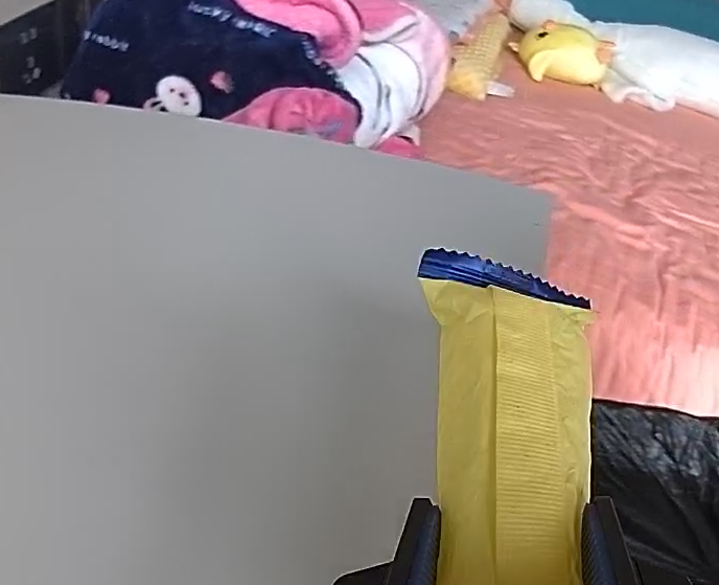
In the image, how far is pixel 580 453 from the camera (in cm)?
11.6

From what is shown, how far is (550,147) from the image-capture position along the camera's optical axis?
3.541ft

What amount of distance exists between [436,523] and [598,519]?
29mm

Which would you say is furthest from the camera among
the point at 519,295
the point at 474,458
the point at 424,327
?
the point at 424,327

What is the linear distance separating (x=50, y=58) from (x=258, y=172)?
0.361m

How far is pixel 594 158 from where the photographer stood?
42.37 inches

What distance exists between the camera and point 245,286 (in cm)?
29.2

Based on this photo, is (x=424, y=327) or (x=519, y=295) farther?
(x=424, y=327)

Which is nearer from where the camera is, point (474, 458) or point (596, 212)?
point (474, 458)

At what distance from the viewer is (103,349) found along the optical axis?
258 mm

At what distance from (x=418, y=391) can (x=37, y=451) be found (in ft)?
0.500

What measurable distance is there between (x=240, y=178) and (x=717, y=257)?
2.643 ft

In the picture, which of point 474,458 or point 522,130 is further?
point 522,130

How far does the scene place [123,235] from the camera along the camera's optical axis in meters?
0.316

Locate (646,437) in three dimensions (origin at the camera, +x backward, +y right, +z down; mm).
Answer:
(-370, 179, 90)

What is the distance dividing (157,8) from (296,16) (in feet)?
0.425

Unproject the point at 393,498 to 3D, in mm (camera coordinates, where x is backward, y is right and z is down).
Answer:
(-214, 10, 70)

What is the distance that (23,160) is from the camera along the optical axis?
0.373m

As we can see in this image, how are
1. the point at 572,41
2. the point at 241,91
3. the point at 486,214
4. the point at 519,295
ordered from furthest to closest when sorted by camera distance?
the point at 572,41 → the point at 241,91 → the point at 486,214 → the point at 519,295

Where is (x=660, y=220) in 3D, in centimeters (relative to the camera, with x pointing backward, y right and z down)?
(-95.2, 47.5, -12.6)

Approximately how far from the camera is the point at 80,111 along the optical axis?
42.4cm

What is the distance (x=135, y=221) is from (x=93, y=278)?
0.047 metres

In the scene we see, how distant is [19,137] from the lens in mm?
397
